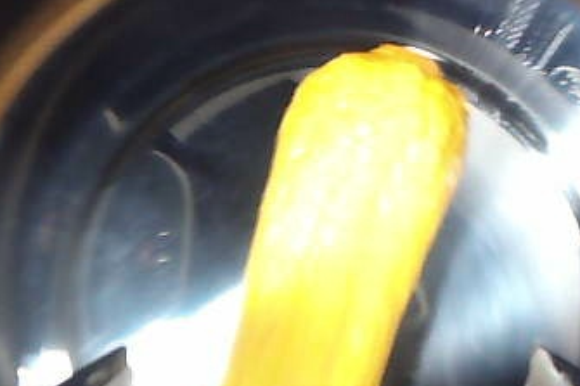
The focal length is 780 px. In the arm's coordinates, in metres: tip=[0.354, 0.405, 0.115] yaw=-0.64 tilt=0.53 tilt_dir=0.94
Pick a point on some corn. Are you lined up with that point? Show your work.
Corn: at (371, 141)
Going straight down, the gripper lands at: (331, 365)
Error right in the image ≈ 0.008 m
Error up in the image ≈ 0.042 m
Image right, in the arm's axes = (cos(yaw), sin(yaw)) = (cos(-0.64), sin(-0.64)) = (0.802, -0.597)
Image up, in the arm's axes = (-sin(yaw), cos(yaw)) = (0.597, 0.802)
Move = error right × image right + error up × image up = 0.008 × (0.802, -0.597) + 0.042 × (0.597, 0.802) = (0.031, 0.029) m
Target = tip + move = (0.354, 0.405) + (0.031, 0.029) = (0.385, 0.434) m
Distance to move = √(0.031² + 0.029²) = 0.042 m
Lined up (within 0.02 m)? 0.042 ≥ 0.02, so no
